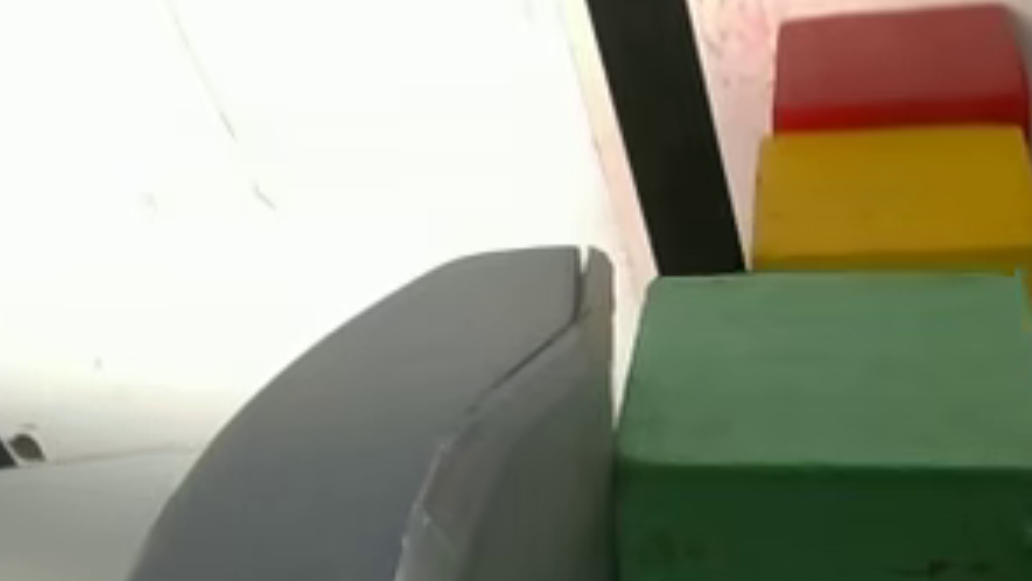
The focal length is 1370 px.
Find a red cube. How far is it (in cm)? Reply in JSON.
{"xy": [890, 64], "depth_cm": 22.6}
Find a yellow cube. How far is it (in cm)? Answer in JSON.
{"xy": [928, 197], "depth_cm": 19.5}
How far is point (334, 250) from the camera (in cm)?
28.8
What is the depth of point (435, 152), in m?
0.272
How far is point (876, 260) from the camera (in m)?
0.185
